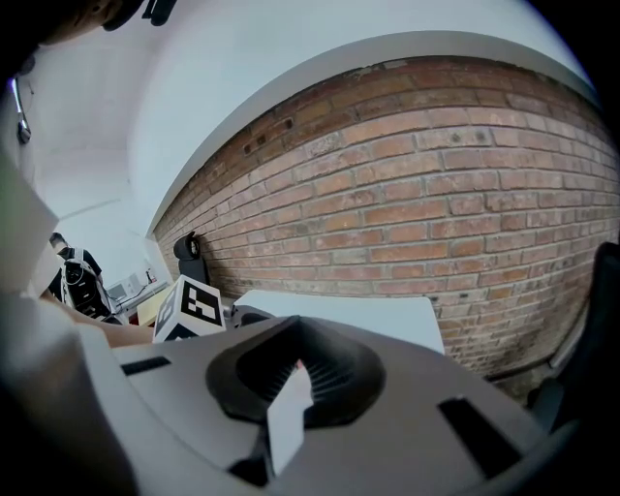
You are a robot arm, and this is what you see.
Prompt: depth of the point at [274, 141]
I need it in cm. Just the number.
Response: 41.9

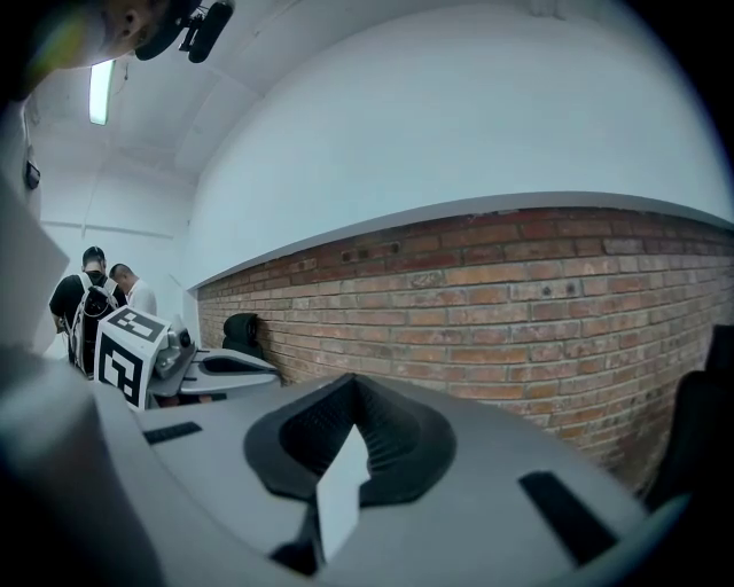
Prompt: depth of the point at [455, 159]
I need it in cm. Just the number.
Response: 33.3

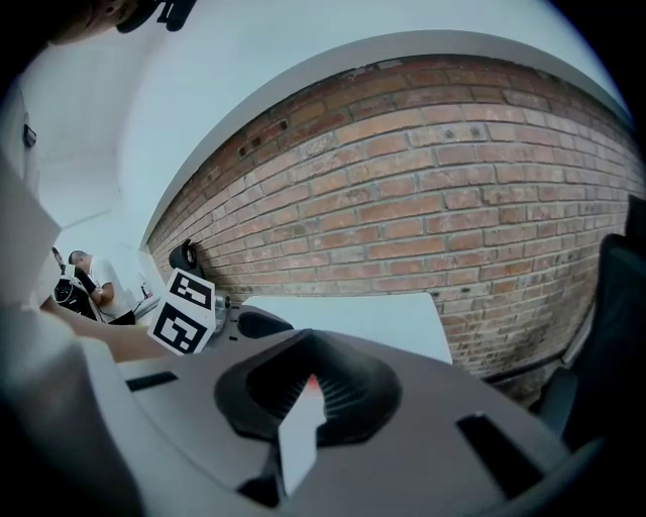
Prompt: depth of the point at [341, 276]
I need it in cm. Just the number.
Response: 51.8

